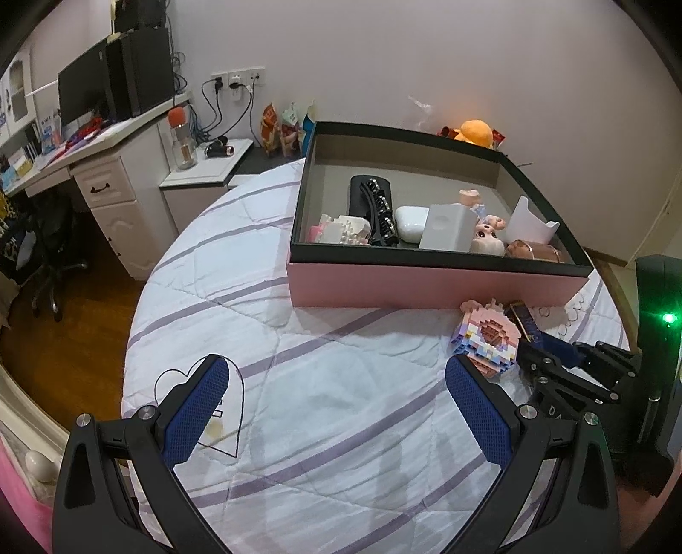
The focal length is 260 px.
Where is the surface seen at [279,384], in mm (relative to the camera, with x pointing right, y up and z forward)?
(-34, -64, 150)

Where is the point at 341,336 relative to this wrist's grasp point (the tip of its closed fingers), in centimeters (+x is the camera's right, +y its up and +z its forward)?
(0.5, -0.3, 4.4)

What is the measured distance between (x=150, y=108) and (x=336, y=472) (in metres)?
1.17

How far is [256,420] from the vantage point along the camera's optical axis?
5.25 inches

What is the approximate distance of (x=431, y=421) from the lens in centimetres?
13.9

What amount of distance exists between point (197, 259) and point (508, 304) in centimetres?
27.4

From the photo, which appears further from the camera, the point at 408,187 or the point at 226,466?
the point at 408,187

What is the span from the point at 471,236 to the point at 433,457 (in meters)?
0.16

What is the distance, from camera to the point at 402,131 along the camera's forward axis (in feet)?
0.98

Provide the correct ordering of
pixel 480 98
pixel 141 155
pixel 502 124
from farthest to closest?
pixel 502 124
pixel 480 98
pixel 141 155

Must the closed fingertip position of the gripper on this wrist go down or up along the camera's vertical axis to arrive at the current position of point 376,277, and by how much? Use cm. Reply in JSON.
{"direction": "up", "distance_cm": 3.7}

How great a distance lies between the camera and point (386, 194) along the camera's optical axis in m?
0.26

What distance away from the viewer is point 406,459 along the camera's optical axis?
4.86 inches

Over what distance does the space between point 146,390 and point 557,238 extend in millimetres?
404

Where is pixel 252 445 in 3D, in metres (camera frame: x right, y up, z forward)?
(-0.047, -0.094, 0.123)

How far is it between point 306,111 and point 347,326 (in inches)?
40.09

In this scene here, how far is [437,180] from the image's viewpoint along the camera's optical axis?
0.32 metres

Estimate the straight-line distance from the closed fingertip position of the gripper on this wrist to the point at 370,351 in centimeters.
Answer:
4.7

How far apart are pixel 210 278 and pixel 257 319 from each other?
58 millimetres

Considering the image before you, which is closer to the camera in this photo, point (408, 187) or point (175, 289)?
point (175, 289)

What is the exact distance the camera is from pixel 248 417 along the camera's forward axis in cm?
13.4

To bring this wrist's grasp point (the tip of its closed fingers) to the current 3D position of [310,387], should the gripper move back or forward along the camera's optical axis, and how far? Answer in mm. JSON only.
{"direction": "forward", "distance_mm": 20}

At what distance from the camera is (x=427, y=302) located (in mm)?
187

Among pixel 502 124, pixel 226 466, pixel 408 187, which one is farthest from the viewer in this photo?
pixel 502 124

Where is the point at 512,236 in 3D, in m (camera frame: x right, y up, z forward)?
(0.186, 0.046, 0.227)

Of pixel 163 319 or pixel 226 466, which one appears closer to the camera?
pixel 226 466

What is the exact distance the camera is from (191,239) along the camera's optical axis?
22.6 cm
